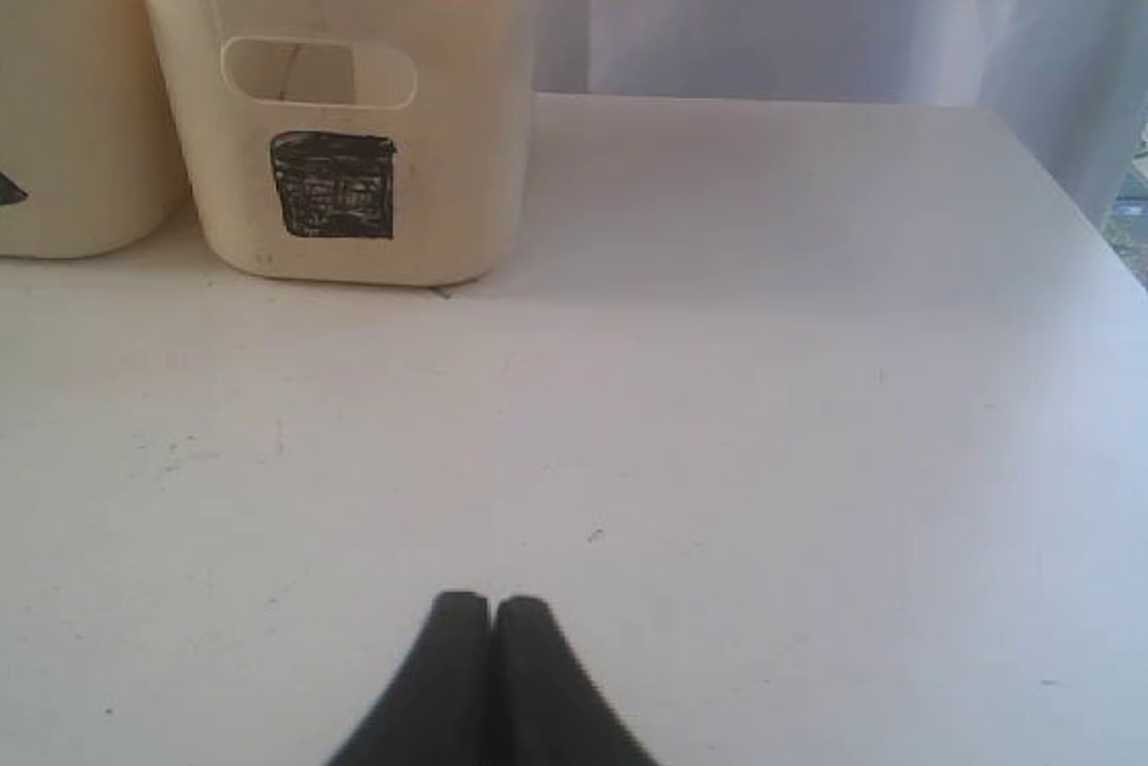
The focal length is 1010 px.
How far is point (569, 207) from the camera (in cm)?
55.5
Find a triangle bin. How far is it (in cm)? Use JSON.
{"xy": [23, 146], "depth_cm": 46.1}
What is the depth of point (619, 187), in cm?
57.3
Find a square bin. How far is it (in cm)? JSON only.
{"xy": [350, 171], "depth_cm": 44.1}
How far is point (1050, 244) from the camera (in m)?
0.51
